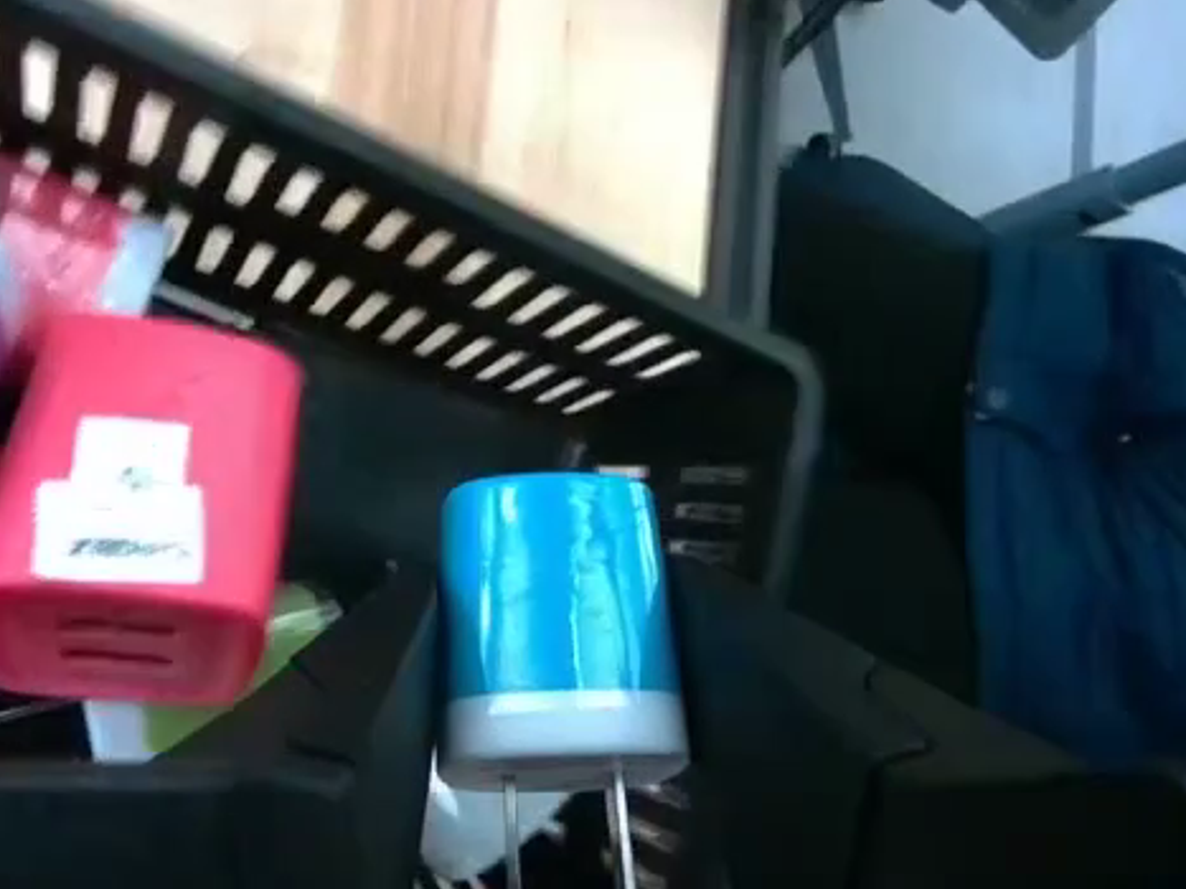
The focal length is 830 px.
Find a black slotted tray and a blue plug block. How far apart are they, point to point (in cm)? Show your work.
Black slotted tray: at (504, 311), depth ~ 13.8 cm
Blue plug block: at (552, 613), depth ~ 9.4 cm
Difference across the image ~ 4.2 cm
Depth difference = 13.8 - 9.4 = 4.4 cm
Total distance = sqrt(difference across the image**2 + depth difference**2) = sqrt(4.2**2 + 4.4**2) = 6.1 cm
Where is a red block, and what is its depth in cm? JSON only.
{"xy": [123, 539], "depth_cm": 8.8}
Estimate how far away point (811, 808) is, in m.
0.07
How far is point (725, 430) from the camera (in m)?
0.15
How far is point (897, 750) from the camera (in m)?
0.06
